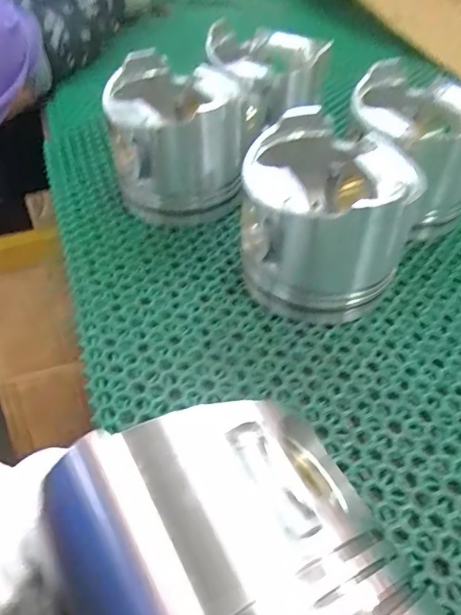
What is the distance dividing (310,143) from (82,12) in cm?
39.6

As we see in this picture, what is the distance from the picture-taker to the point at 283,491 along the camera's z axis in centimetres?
14.3

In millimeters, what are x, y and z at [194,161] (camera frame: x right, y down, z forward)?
(-27, -110, 354)

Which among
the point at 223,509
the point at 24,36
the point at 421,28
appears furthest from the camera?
the point at 421,28

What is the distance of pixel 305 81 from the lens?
411 mm

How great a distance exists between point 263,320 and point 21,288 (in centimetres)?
50.8

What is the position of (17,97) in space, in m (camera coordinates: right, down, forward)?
(-0.237, -0.234, 0.524)

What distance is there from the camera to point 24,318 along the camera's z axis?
0.724 metres

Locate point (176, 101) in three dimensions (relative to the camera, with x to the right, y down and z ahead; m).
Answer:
(-0.047, -0.179, 0.409)

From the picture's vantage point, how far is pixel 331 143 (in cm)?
33.8

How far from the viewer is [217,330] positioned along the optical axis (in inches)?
12.79

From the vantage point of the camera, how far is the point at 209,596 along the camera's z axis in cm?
12.2

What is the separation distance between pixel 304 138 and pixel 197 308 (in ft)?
0.463

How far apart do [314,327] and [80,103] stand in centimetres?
39.1

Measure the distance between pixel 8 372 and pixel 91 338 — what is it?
0.497 metres

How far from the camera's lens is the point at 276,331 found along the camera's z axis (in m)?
0.323

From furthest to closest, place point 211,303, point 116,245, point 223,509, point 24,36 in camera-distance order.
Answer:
point 24,36
point 116,245
point 211,303
point 223,509

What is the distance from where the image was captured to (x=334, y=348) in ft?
1.031

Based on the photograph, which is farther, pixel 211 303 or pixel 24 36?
pixel 24 36

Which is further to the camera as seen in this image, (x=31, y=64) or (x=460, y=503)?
(x=31, y=64)

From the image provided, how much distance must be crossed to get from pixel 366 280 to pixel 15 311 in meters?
0.585

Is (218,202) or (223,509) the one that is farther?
(218,202)

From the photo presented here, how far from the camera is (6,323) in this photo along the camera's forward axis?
0.718m
